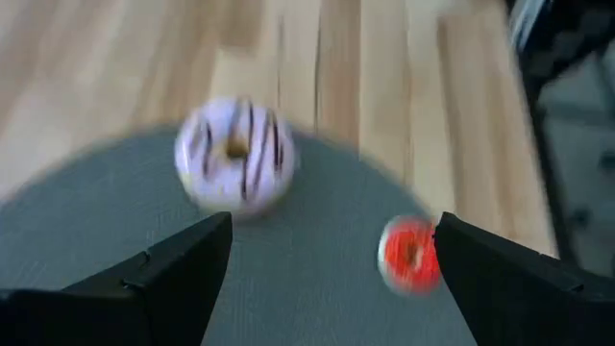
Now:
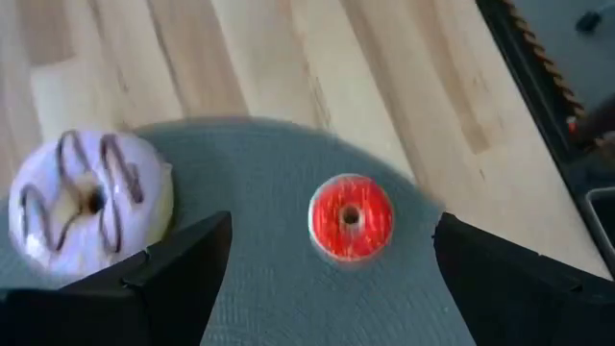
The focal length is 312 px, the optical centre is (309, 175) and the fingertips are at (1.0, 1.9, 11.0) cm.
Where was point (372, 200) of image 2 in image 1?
[431, 246]
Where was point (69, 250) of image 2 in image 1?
[215, 182]
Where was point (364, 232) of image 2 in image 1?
[418, 268]
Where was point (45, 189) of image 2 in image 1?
[217, 129]
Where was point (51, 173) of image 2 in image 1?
[226, 118]
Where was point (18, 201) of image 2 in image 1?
[196, 129]
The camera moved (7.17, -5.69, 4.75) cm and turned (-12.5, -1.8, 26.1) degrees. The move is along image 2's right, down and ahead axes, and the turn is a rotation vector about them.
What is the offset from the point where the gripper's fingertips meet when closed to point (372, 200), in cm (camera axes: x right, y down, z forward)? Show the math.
Match in image 1: (431, 246)
Lens distortion: small
With the camera's turn undone = (431, 246) rotated by (12.5, 1.8, -26.1) degrees = (445, 116)
Disparity in y = 116 - 200 = -84 px
Pixels from centre = 116 - 175 = -59 px
Depth = (focal length × move down - pixels from centre × move ahead) / disparity = (312 × (-5.69) - (-59) × 4.75) / (-84) = (-1775.28 - (-280.25)) / (-84) = -1495.03 / (-84) = 17.8 cm
Right of the camera = (x - centre x) × depth / focal length = (372 - 309) × 17.8 / 312 = 3.6 cm
Down from the camera = (y - centre y) × depth / focal length = (200 - 175) × 17.8 / 312 = 1.4 cm
From the fingertips = (right, down, depth) - fingertips = (3.6, 1.4, 17.8) - (1.0, 1.9, 11.0) = (2.6, -0.5, 6.8) cm
Between the fingers? no
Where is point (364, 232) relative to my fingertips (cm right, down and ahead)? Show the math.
Match in image 1: (418, 268)
Lens distortion: small
With the camera's turn undone = (418, 268) rotated by (12.5, 1.8, -26.1) degrees = (441, 142)
Disparity in y = 142 - 232 = -90 px
Pixels from centre = 142 - 175 = -33 px
Depth = (focal length × move down - pixels from centre × move ahead) / disparity = (312 × (-5.69) - (-33) × 4.75) / (-90) = (-1775.28 - (-156.75)) / (-90) = -1618.53 / (-90) = 18.0 cm
Right of the camera = (x - centre x) × depth / focal length = (364 - 309) × 18.0 / 312 = 3.2 cm
Down from the camera = (y - centre y) × depth / focal length = (232 - 175) × 18.0 / 312 = 3.3 cm
From the fingertips = (right, down, depth) - fingertips = (3.2, 3.3, 18.0) - (1.0, 1.9, 11.0) = (2.2, 1.4, 7.0) cm
Between the fingers? no
